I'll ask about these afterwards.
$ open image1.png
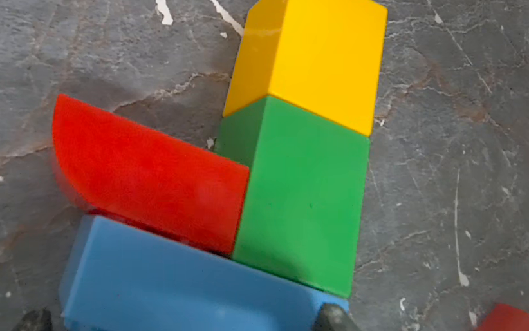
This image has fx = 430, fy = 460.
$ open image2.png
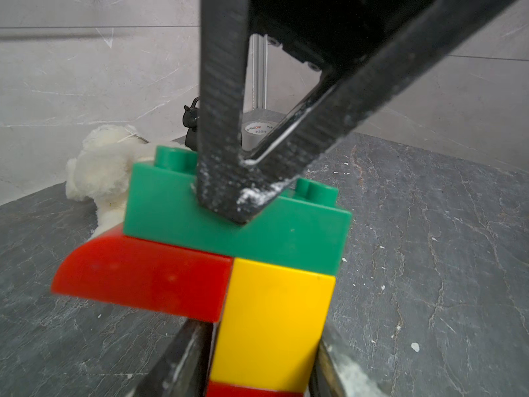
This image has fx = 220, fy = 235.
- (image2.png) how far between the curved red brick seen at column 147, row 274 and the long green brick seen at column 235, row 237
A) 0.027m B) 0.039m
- A)
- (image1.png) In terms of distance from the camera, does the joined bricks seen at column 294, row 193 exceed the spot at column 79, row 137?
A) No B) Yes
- B)
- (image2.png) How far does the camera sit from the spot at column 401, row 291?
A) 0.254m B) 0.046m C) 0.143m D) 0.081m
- A)
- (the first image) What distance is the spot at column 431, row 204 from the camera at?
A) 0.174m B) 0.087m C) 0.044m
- A)
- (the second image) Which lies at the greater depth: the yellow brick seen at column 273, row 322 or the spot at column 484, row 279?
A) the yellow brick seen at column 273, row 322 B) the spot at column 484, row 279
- B)
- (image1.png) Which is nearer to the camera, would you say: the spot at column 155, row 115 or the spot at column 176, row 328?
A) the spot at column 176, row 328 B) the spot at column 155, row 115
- A)
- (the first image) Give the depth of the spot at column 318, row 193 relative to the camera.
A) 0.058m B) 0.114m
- B)
